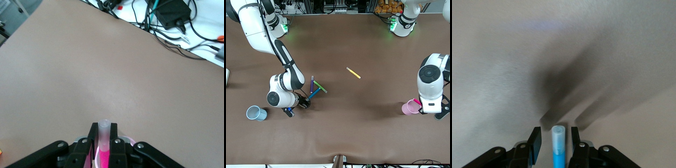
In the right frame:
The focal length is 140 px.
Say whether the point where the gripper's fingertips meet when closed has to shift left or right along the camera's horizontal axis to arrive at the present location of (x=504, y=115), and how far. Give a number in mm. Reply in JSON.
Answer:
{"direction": "left", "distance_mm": 61}

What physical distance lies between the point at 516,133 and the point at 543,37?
0.12 meters

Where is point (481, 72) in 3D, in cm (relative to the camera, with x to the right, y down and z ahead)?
(-8.7, -1.2, 13.9)

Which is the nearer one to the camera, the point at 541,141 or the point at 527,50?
the point at 527,50

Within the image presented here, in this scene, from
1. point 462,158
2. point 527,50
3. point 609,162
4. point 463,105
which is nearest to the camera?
point 609,162

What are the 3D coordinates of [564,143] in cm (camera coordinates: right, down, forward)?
(-0.1, 6.8, 15.7)

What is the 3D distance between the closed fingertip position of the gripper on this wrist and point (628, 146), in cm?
9.8

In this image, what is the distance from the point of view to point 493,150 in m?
0.11

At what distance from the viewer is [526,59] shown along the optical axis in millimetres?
132

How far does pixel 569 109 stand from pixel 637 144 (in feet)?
0.34

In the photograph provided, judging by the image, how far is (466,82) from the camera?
144mm

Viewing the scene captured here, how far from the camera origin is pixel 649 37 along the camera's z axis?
4.78 inches

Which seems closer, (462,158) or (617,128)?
(617,128)

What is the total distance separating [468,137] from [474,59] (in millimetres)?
110

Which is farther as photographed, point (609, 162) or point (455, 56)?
point (455, 56)

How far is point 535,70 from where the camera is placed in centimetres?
13.7

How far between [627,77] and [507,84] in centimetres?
12.5

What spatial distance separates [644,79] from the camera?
0.14 meters

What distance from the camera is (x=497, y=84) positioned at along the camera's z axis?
144 mm

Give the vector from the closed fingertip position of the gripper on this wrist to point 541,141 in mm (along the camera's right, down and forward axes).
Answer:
(-19, 15, 12)

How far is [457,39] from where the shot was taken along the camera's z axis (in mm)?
126

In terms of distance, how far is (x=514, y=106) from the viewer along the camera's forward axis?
0.15m

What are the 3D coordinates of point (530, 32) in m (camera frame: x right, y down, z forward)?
(-0.031, -0.047, 0.122)

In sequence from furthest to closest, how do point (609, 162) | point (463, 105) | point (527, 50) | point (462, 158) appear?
point (462, 158) > point (463, 105) > point (527, 50) > point (609, 162)

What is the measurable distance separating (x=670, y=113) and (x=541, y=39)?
164mm

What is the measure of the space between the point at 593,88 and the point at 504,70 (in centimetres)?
9.3

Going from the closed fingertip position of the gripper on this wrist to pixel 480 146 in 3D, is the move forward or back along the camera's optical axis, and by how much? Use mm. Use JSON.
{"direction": "forward", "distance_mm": 19}
